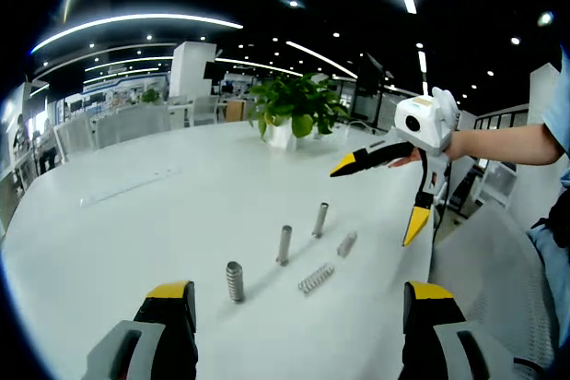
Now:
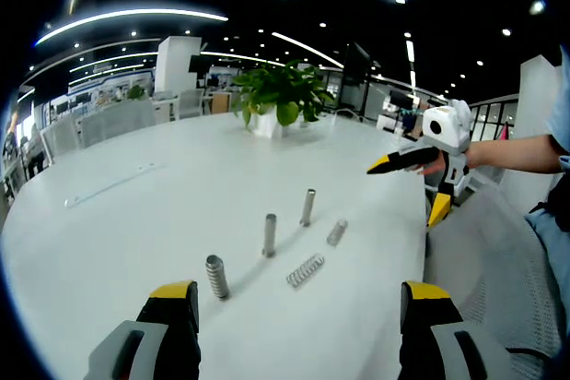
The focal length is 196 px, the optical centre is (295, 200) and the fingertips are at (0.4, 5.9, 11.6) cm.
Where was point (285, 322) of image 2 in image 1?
[295, 325]
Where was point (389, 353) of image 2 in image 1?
[390, 355]
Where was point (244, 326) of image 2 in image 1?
[256, 328]
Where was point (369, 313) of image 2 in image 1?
[373, 319]
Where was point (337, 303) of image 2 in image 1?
[344, 310]
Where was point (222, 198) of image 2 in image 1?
[238, 208]
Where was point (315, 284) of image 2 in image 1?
[324, 292]
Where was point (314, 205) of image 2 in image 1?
[326, 217]
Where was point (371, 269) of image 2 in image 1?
[377, 279]
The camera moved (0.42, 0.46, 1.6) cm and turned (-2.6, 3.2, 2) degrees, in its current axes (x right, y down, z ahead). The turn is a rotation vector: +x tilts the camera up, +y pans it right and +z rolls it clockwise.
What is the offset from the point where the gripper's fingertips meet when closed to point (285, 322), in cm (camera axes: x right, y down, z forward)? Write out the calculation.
Same point in image 1: (295, 325)
Lens distortion: too large to triangulate
Estimated depth ≈ 16.0 cm
Right of the camera ≈ -0.9 cm
Down from the camera ≈ 11.6 cm
From the fingertips = (right, down, depth) - fingertips = (-0.9, 11.6, 16.0) - (0.4, 5.9, 11.6) = (-1.3, 5.7, 4.4) cm
Between the fingers? no
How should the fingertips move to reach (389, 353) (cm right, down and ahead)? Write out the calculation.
Same point in image 1: (390, 355)
Lens distortion: too large to triangulate
Estimated depth ≈ 13.1 cm
Right of the camera ≈ 9.2 cm
Down from the camera ≈ 15.1 cm
From the fingertips = (right, down, depth) - fingertips = (9.2, 15.1, 13.1) - (0.4, 5.9, 11.6) = (8.8, 9.2, 1.5) cm
Between the fingers? no
